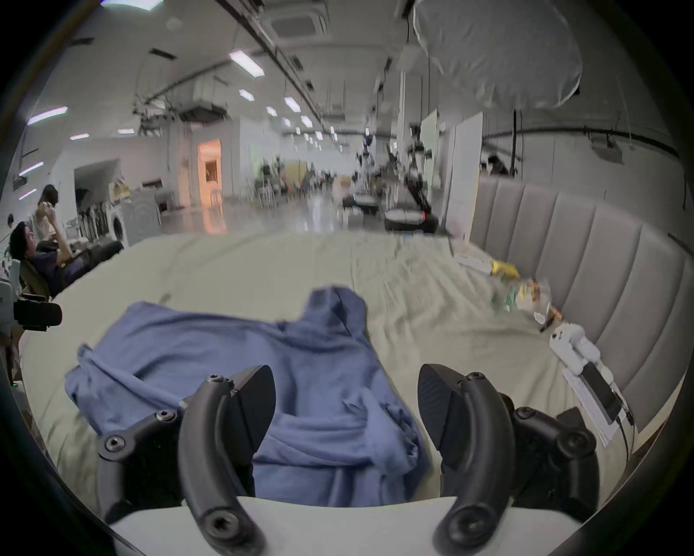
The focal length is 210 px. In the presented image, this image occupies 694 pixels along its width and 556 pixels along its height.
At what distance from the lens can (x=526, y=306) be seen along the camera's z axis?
0.391 meters

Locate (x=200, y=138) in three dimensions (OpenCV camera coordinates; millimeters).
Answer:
(-5173, -4934, 4860)

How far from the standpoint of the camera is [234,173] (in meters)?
5.649

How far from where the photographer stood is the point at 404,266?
62.1 cm

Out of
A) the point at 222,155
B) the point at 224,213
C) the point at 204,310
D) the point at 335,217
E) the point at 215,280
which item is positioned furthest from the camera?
the point at 222,155

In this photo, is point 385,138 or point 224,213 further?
point 385,138

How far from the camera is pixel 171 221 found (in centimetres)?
413.2

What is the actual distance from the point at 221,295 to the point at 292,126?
7.597m

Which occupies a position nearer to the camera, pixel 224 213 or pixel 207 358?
pixel 207 358

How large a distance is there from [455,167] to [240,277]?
3.343 m

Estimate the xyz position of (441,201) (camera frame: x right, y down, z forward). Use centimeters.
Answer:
(167.8, -135.7, 323.8)

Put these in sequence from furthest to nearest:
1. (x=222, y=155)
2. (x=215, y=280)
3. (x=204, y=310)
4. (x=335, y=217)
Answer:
(x=222, y=155)
(x=335, y=217)
(x=215, y=280)
(x=204, y=310)

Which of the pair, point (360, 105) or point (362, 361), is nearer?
point (362, 361)

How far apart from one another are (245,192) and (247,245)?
664.2 centimetres

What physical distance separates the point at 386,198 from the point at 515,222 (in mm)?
4108

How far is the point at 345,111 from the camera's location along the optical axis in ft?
18.183

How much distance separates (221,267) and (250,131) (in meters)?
7.495

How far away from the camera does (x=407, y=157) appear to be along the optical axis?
7.384 feet

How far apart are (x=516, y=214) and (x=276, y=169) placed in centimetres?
630.4

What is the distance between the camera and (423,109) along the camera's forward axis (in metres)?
4.168

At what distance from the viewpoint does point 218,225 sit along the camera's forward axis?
350.2 cm

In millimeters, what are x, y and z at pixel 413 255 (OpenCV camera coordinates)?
(240, -83, 715)

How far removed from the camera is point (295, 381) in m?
0.253
